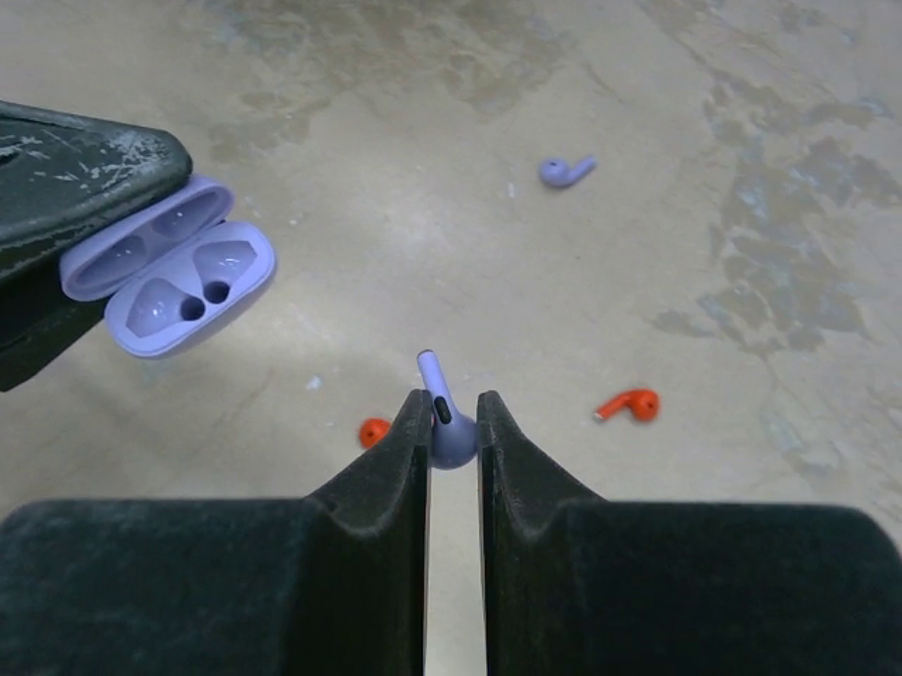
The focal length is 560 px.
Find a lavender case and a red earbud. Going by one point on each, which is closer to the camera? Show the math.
Lavender case: pixel (183, 271), depth ≈ 15.1 cm
Red earbud: pixel (643, 402), depth ≈ 27.6 cm
Compare the depths: 15.1 < 27.6
Closer: lavender case
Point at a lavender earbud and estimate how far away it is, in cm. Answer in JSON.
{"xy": [555, 172], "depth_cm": 30.4}
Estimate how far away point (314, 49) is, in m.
0.33
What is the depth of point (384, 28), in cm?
33.3
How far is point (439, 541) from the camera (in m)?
0.27
